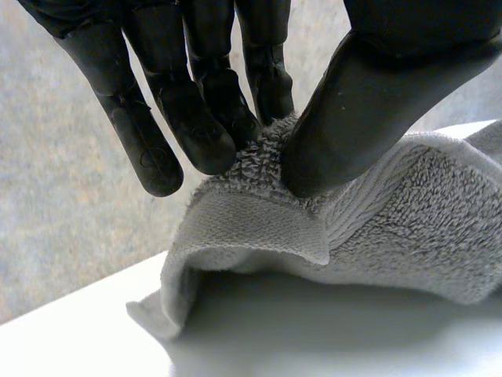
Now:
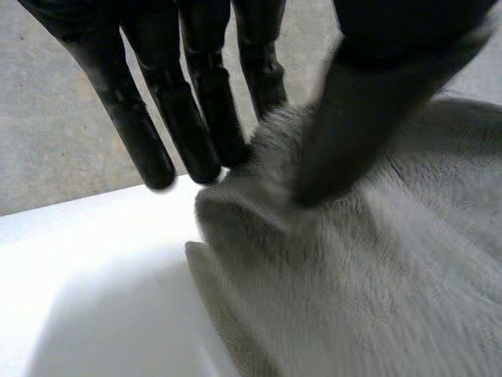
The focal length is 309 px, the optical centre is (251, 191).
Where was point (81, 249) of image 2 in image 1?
[102, 340]
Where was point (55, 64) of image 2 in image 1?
[56, 180]
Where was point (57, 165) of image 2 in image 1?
[67, 261]
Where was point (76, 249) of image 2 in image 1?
[97, 341]
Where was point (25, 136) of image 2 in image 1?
[38, 242]
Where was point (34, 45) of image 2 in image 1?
[38, 169]
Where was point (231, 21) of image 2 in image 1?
hidden
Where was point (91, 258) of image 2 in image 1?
[111, 348]
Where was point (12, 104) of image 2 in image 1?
[25, 219]
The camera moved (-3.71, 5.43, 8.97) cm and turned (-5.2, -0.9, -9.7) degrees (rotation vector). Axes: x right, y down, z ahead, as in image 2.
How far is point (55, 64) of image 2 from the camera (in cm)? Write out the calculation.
Same point in image 1: (56, 180)
Lens distortion: small
With the camera's turn undone = (56, 180) rotated by (5.2, 0.9, 9.7) degrees = (67, 120)
Shift in y = 120 - 64 = 56 px
Pixels from centre = 120 - 191 = -71 px
Depth = (focal length * move down - pixels from centre * move ahead) / shift = (309 * 5.43 - (-71) * 8.97) / 56 = (1677.87 - (-636.87)) / 56 = 2314.74 / 56 = 41.3 cm
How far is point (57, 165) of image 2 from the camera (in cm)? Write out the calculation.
Same point in image 1: (67, 261)
Lens distortion: small
With the camera's turn undone = (67, 261) rotated by (5.2, 0.9, 9.7) degrees = (69, 201)
Shift in y = 201 - 165 = 36 px
Pixels from centre = 201 - 191 = 10 px
Depth = (focal length * move down - pixels from centre * move ahead) / shift = (309 * 5.43 - 10 * 8.97) / 36 = (1677.87 - 89.7) / 36 = 1588.17 / 36 = 44.1 cm
